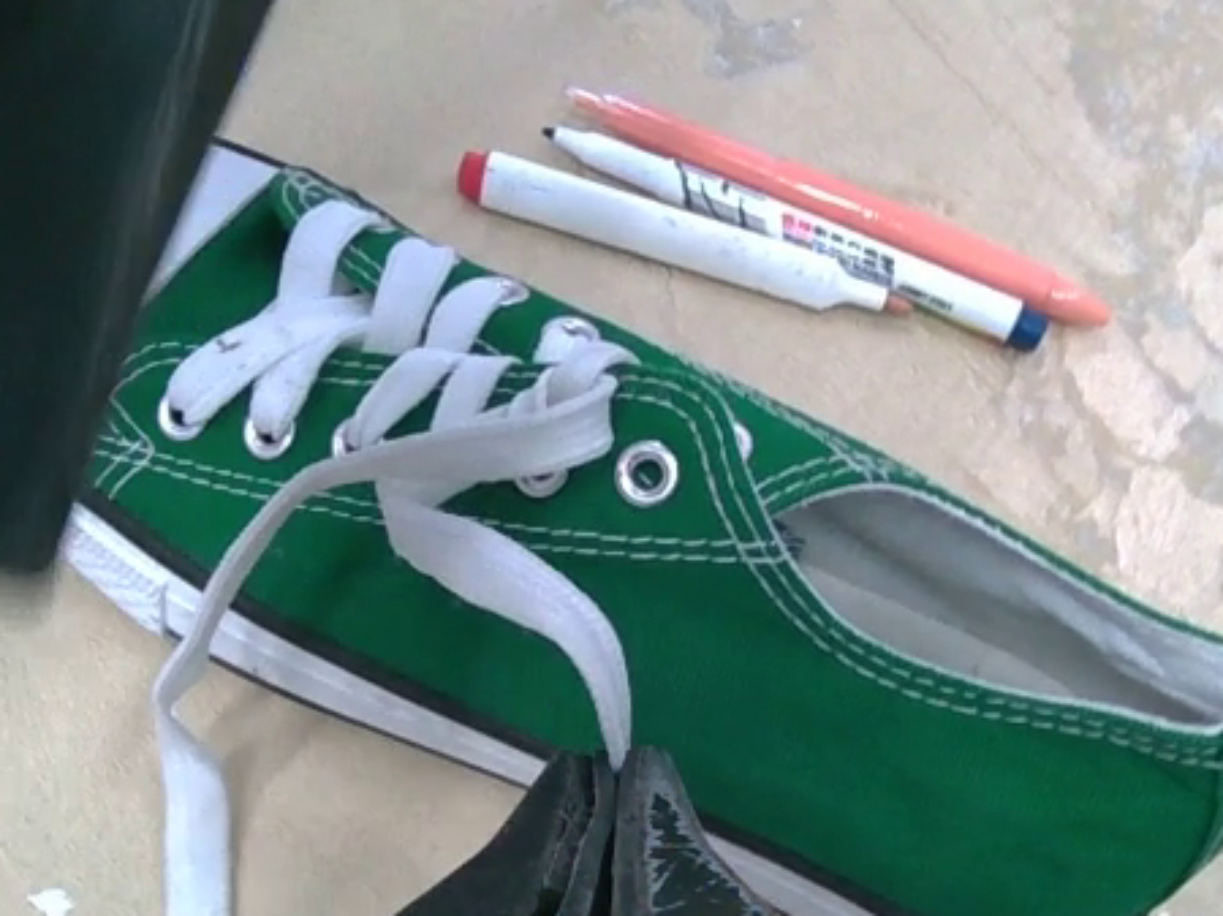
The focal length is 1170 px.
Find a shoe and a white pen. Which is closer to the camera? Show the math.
Shoe: at (977, 748), depth ≈ 17.7 cm
White pen: at (952, 297), depth ≈ 27.6 cm
Comparison: 17.7 < 27.6
Answer: shoe
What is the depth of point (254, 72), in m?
0.29
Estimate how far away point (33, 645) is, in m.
0.22
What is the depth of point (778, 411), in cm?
18.3
